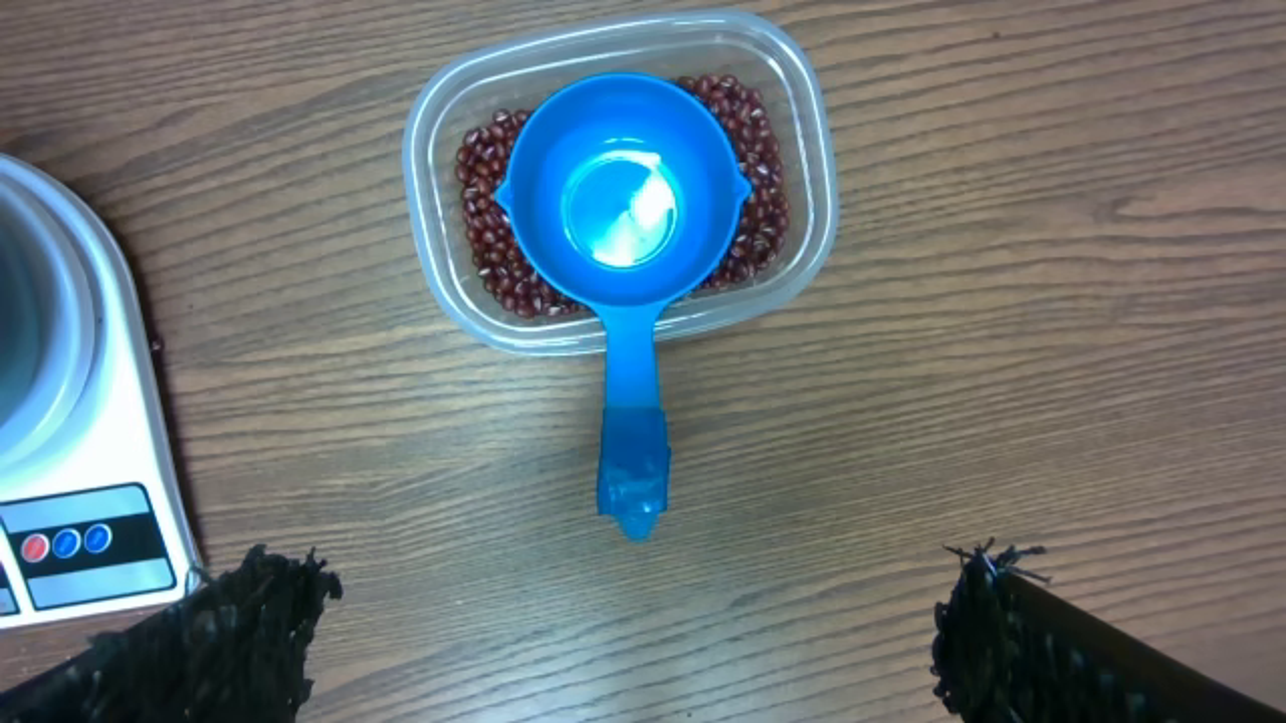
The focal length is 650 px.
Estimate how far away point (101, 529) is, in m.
0.298
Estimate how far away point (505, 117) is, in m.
0.270
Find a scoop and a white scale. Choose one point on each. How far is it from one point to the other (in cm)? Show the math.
Scoop: at (623, 191), depth ≈ 27.5 cm
White scale: at (95, 533), depth ≈ 29.8 cm
Difference in the image plane ≈ 28.8 cm
Depth difference = 29.8 − 27.5 = 2.3 cm
Straight-line distance = √(difference in the image plane² + depth difference²) = √(28.8² + 2.3²) = 28.9 cm
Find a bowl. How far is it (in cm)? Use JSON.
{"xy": [680, 43], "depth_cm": 24.3}
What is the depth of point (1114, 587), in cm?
33.8
